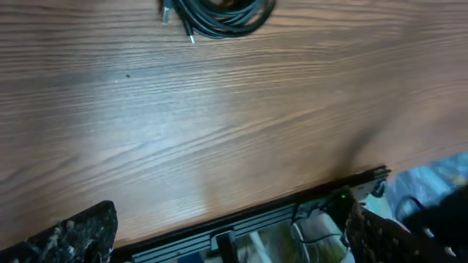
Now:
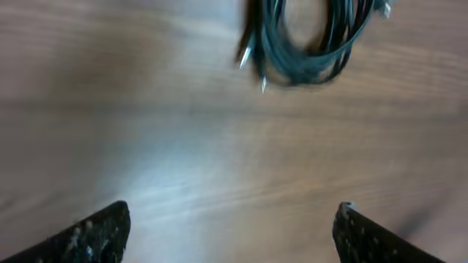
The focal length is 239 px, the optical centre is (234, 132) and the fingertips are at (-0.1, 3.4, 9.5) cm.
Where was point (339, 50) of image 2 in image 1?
[258, 0]
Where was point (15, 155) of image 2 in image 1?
out of view
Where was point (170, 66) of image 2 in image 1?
[91, 32]
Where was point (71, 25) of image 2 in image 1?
out of view
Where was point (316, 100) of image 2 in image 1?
[253, 44]
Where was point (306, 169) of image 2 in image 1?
[256, 109]
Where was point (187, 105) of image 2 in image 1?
[123, 69]
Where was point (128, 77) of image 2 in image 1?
[50, 49]
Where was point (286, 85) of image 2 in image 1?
[218, 35]
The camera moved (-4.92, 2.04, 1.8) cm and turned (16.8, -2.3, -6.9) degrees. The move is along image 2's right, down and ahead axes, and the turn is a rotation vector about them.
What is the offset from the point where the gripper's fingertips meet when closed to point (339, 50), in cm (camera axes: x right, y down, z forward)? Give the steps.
Match in image 1: (258, 0)
Lens distortion: small
Corrected for the turn = (258, 0) rotated by (-16.8, 2.3, 6.9) degrees = (275, 84)
Disparity in x = 275 - 339 = -64 px
Pixels from centre = 275 - 234 = 41 px
Depth = (focal length * move right - pixels from centre * move ahead) / disparity = (239 * (-4.92) - 41 * 1.8) / (-64) = (-1175.88 - 73.8) / (-64) = -1249.68 / (-64) = 19.5 cm
Right of the camera = (x - centre x) * depth / focal length = (339 - 234) * 19.5 / 239 = 8.6 cm
Down from the camera = (y - centre y) * depth / focal length = (50 - 132) * 19.5 / 239 = -6.7 cm
Offset = (right, down, depth) - fingertips = (8.6, -6.7, 19.5) - (-0.1, 3.4, 9.5) = (8.7, -10.1, 10.0) cm
If I closed now, would that point be between the fingertips? no
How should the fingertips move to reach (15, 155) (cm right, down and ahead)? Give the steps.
Match in image 1: out of view, so can't triangulate
Depth ≈ 19.8 cm
Right of the camera ≈ -18.5 cm
Down from the camera ≈ 2.0 cm
Offset = (right, down, depth) - fingertips = (-18.5, 2.0, 19.8) - (-0.1, 3.4, 9.5) = (-18.4, -1.4, 10.3) cm
If I closed now, would that point be between the fingertips? no
